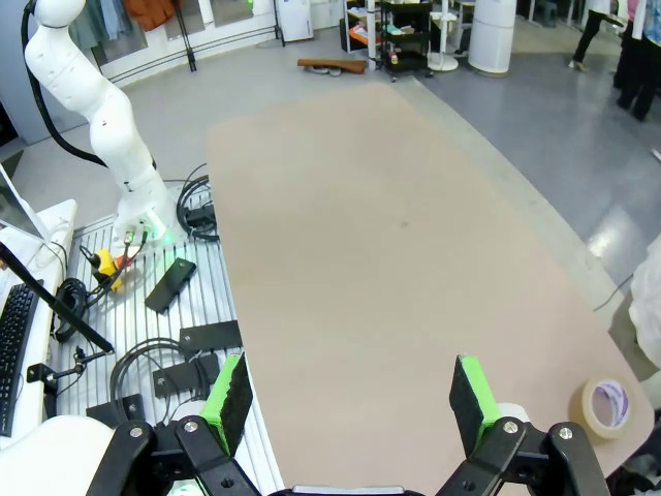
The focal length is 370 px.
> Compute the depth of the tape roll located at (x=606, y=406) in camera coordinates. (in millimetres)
Its depth is about 456 millimetres.
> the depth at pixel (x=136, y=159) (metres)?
About 0.790 metres.
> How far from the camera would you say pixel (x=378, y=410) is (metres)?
Roughly 0.512 metres.
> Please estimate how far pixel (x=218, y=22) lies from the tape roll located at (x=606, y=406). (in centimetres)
Close to 433.8 centimetres.
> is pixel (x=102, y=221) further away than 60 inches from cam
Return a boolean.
False
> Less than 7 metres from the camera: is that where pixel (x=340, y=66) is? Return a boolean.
True
